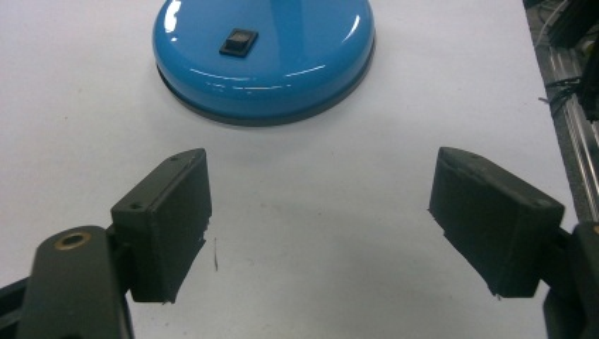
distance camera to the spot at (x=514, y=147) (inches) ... 6.4
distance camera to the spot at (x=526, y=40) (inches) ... 8.0
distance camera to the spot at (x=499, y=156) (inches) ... 6.3
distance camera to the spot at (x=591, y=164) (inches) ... 36.0
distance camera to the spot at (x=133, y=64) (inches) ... 8.1
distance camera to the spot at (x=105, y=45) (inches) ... 8.5
